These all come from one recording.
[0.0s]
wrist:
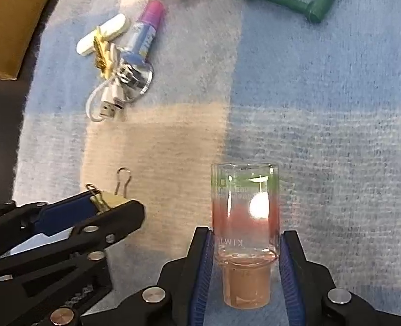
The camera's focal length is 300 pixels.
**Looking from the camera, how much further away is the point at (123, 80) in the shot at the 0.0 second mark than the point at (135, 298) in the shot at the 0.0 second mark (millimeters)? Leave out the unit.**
149

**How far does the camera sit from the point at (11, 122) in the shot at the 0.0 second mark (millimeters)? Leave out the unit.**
327

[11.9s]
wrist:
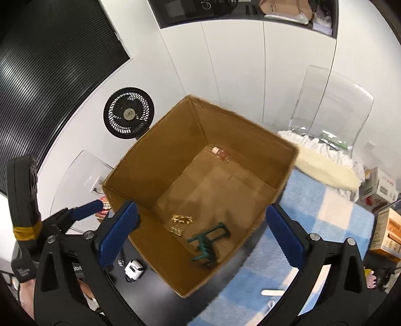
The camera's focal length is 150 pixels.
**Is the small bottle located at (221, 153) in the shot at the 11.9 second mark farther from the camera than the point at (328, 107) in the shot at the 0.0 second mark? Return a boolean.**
true

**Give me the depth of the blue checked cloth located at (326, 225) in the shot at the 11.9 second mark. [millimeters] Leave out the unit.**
288

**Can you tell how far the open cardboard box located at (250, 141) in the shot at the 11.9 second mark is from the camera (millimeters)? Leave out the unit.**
309

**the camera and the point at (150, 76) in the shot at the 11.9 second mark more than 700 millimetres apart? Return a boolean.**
true

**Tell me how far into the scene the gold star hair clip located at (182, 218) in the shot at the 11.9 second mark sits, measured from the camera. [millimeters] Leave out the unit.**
398

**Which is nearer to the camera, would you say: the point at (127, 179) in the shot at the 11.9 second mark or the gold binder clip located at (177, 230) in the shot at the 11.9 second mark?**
point at (127, 179) in the shot at the 11.9 second mark

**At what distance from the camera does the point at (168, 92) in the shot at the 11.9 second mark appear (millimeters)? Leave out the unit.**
1366

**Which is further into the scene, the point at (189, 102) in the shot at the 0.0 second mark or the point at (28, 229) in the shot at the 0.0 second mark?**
point at (189, 102) in the shot at the 0.0 second mark

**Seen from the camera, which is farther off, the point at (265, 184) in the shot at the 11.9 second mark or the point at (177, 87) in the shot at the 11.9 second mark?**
point at (177, 87) in the shot at the 11.9 second mark

